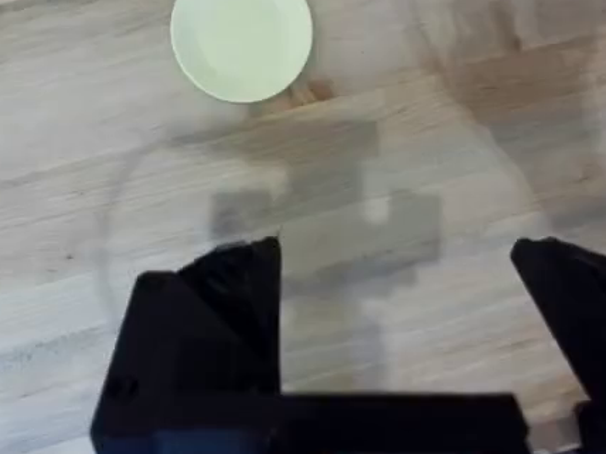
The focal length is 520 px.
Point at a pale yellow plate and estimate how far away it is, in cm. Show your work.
Pixel: (242, 28)
Edge pixels: (170, 32), (313, 32)
Size in pixels = 313 - 170 = 143 px
Actual size ~ 11.7 cm
Distance = focal length * actual size / size in pixels = 520 * 11.7 / 143 = 42.5 cm
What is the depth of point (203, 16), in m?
0.421
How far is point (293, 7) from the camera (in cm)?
42.0
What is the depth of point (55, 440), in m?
0.448
